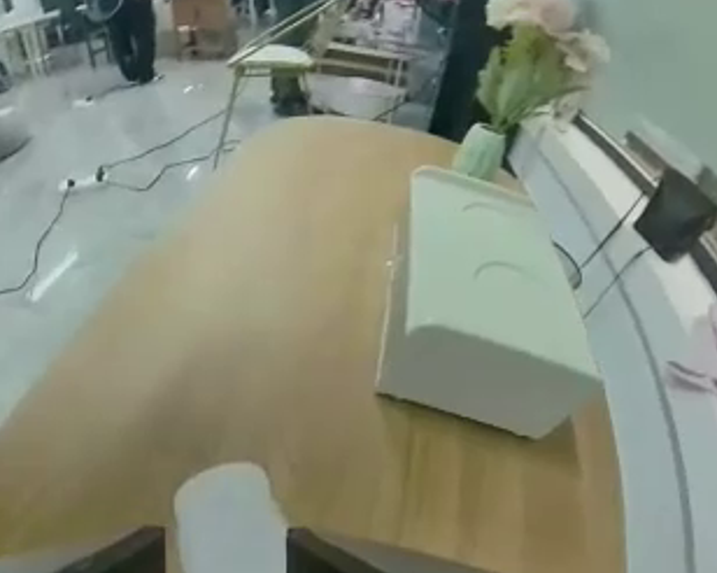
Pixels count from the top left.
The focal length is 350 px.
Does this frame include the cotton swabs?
no
Camera-to-pixel column 315, row 294 range?
33.3 centimeters or so.
Where in the image do you see any table, and how far from the camera (in cm)?
column 185, row 348, 25.4 centimeters
Along the viewing direction, how far away is pixel column 101, row 336?
Approximately 24.1 centimeters.
